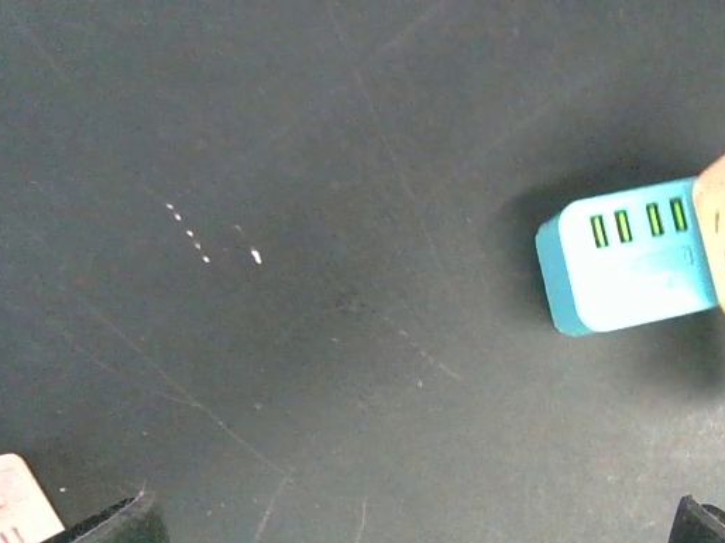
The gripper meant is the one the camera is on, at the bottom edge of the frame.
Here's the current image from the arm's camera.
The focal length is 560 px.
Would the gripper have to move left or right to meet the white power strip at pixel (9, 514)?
left

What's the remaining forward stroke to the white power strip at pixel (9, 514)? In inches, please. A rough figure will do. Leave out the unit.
3

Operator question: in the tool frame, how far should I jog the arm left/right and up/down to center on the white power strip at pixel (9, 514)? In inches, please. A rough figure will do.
left 6, down 3

